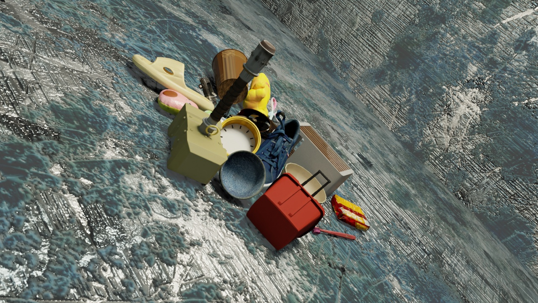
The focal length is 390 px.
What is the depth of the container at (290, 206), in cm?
92.6
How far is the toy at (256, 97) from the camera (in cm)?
139.0
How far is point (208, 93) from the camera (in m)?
1.159
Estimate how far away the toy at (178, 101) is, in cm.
100.6
